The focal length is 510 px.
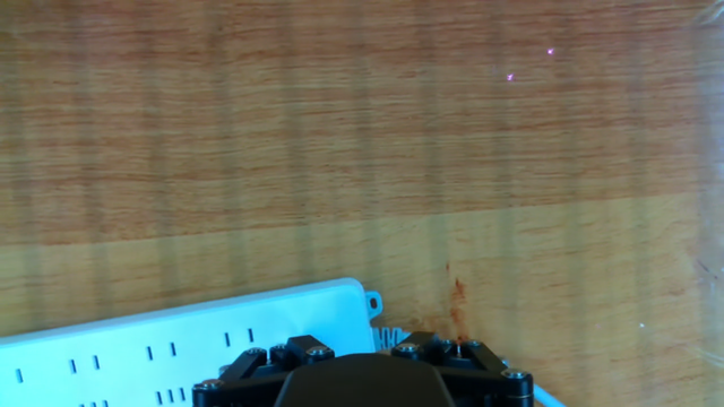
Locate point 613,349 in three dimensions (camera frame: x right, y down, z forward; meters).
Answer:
(0.149, 0.084, 0.309)

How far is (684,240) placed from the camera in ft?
1.00

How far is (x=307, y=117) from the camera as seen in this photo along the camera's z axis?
29.8 cm

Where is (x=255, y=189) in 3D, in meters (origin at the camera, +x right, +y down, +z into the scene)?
(-0.066, -0.013, 0.300)

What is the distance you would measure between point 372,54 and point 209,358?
193mm

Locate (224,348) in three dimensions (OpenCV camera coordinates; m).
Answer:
(-0.077, 0.075, 0.278)

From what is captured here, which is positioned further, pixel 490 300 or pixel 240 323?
pixel 490 300

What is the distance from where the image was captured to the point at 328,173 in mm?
300

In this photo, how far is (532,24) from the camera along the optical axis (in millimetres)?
295

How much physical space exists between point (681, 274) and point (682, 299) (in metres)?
0.01

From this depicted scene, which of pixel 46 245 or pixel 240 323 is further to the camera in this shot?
pixel 46 245

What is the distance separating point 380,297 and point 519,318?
0.278 ft

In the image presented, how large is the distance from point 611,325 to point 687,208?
0.08m

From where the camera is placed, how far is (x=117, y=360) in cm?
27.7

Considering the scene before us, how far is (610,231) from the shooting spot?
0.30 m

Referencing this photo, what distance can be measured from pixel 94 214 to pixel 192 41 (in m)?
0.12

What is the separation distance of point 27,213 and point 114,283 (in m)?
0.07

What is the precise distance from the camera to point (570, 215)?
0.995 ft

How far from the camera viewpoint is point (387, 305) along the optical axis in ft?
1.00

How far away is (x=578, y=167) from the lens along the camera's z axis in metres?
0.30
